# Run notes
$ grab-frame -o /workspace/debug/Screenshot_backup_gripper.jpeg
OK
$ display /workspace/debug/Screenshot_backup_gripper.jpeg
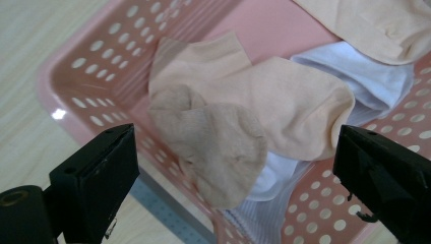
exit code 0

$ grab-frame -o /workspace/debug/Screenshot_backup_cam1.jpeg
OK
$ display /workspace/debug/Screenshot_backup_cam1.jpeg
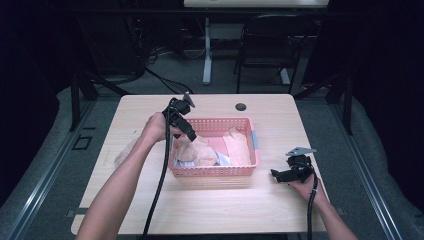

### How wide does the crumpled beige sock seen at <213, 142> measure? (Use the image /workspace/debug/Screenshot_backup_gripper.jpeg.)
Around 75 mm, I'd say.

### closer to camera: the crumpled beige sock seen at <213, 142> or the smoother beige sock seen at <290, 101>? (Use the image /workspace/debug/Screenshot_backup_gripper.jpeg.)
Looks like the crumpled beige sock.

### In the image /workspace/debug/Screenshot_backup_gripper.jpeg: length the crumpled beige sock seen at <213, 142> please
109 mm.

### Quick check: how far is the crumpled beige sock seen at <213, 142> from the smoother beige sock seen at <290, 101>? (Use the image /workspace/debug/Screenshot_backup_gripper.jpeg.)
About 80 mm, straight-line.

